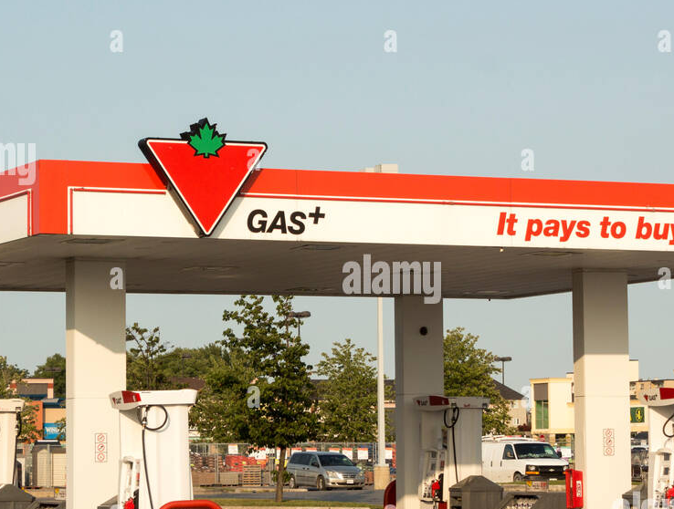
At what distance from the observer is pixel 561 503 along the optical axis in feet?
80.3

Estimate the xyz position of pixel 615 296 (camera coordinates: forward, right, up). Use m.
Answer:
(24.89, 4.80, -0.73)

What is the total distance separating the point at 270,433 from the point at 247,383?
1.74 meters

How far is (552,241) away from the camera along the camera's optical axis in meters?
22.0

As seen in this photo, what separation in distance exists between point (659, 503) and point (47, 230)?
33.7ft

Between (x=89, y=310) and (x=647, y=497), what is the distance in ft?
30.0

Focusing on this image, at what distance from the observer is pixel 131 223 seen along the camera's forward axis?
1994 cm

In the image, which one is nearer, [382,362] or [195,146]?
[195,146]

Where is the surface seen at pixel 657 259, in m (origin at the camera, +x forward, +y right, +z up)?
(23.51, 5.22, -0.08)

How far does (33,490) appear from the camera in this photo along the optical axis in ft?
192

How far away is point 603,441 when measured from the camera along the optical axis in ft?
78.9

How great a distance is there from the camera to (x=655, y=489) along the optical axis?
2235cm

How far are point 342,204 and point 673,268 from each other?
280 inches

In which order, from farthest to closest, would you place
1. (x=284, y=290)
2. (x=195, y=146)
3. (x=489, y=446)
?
(x=489, y=446), (x=284, y=290), (x=195, y=146)

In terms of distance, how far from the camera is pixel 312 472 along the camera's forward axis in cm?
6097

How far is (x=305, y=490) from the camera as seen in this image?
61.8 metres

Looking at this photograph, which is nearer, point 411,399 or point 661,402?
point 661,402

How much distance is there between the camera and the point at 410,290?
26.2 metres

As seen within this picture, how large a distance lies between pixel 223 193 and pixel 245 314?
2554 cm

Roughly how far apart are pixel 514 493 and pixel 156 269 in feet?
24.4

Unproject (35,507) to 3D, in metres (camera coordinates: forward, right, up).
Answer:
(24.16, -5.02, -4.22)

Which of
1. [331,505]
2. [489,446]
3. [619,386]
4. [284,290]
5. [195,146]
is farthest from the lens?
[489,446]

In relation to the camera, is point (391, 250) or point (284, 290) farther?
point (284, 290)
